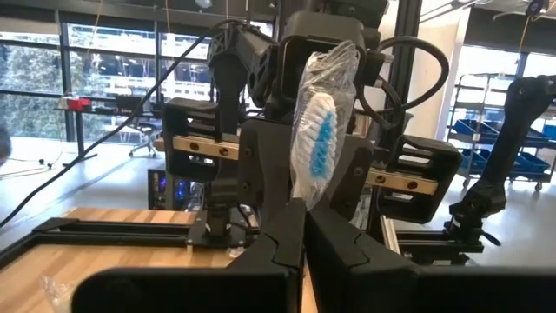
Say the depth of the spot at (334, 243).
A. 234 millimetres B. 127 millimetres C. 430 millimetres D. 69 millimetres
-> D
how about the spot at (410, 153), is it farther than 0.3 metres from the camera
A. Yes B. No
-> B
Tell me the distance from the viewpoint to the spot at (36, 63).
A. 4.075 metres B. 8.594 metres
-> A
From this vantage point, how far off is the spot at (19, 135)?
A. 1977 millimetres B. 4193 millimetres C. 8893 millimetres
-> B
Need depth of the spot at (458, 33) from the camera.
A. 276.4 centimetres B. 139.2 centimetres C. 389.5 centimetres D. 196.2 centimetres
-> C
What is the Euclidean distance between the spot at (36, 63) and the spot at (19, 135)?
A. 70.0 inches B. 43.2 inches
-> B
